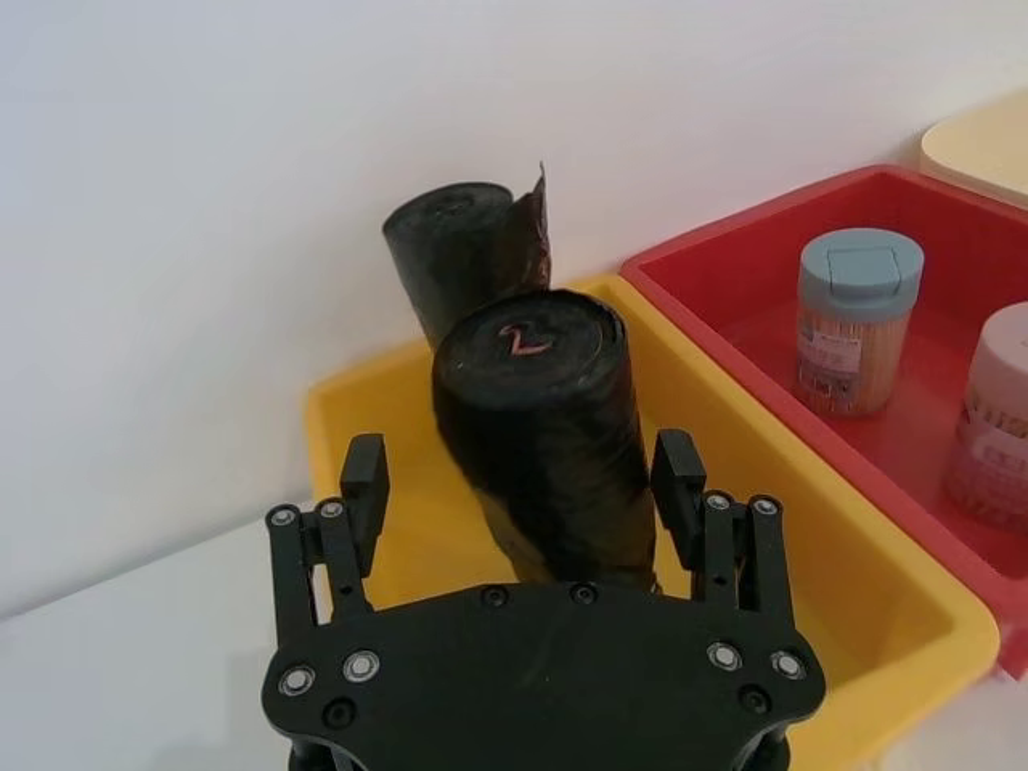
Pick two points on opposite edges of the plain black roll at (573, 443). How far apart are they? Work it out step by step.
Real size ≈ 4.8 cm
Endpoints: (457, 462), (640, 433)
Size in the image = sqrt((640 - 457)^2 + (462 - 433)^2) = 185 px
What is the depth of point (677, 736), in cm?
9.3
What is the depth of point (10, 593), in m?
0.348
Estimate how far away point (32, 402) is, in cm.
30.0
